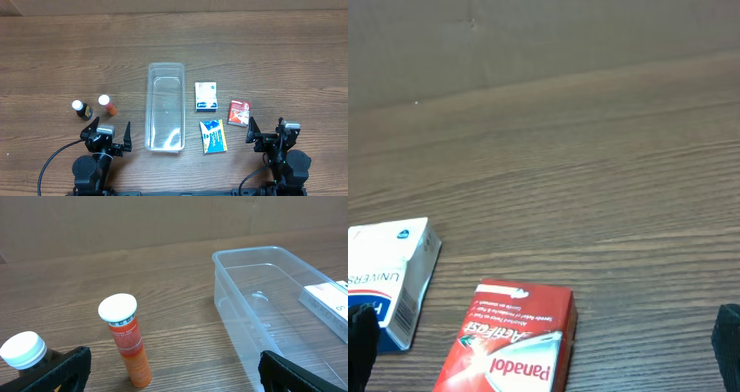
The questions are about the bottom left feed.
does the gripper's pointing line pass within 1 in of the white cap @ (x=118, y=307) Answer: Nope
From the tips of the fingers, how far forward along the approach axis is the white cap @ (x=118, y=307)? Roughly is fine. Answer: 6 cm
